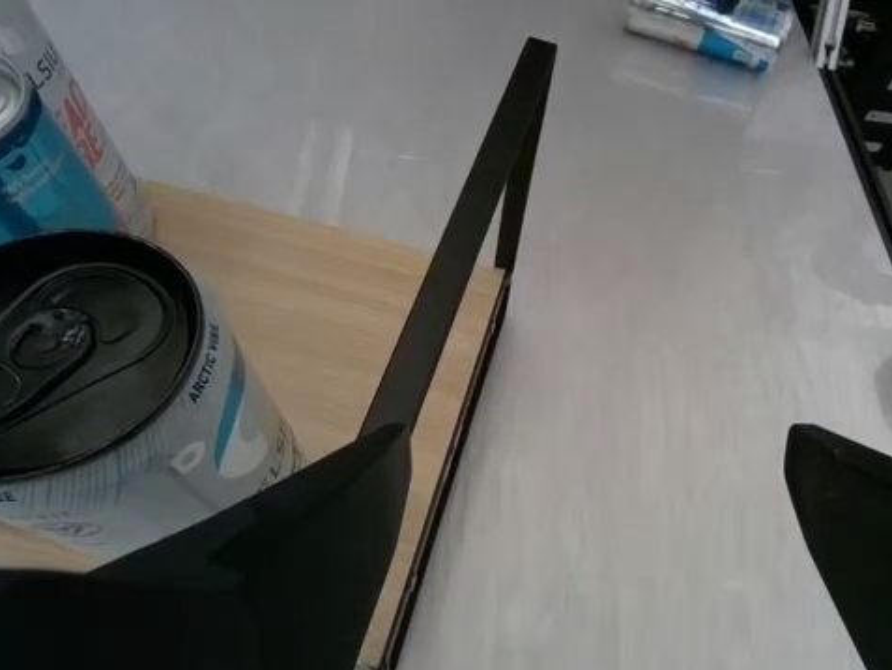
- Estimate the camera's range to the blue-tabbed can at (19,189).
- around 7 inches
- With depth held fixed, what translation aligns the gripper with the blue-tabbed can at (19,189)?
- left: 6 inches; up: 1 inch
